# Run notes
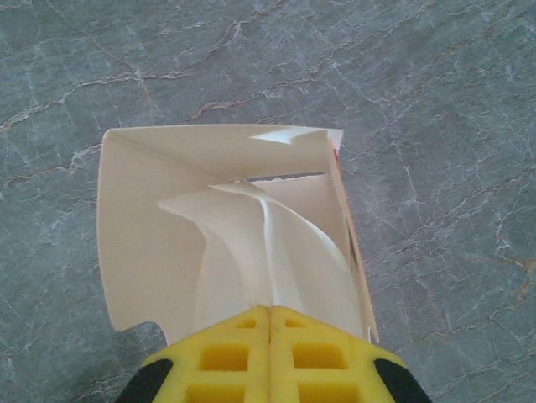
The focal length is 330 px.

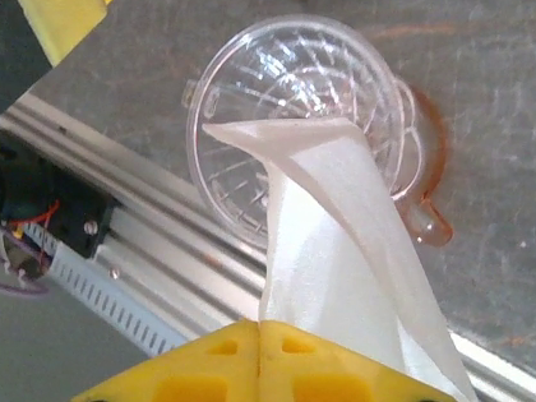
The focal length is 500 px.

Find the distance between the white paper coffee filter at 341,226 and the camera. 0.143m.
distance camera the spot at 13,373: 0.572m.
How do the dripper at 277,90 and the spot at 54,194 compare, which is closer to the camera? The dripper at 277,90.
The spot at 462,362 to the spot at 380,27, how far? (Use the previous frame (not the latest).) 0.211m.
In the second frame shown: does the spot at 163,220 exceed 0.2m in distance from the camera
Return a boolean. True
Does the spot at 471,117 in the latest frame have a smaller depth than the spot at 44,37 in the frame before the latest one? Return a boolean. False
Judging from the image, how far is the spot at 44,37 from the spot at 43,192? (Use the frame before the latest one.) 0.097m.
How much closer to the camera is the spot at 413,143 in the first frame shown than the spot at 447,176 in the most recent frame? 0.147m.
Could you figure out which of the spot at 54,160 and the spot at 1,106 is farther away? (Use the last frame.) The spot at 54,160.
